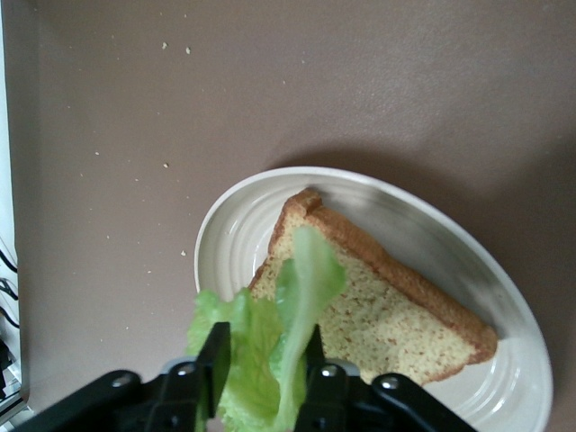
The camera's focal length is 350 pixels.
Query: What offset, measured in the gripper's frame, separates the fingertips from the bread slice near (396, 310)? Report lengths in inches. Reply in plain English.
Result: 2.4 inches to the right, 0.6 inches up and 0.1 inches forward in the gripper frame.
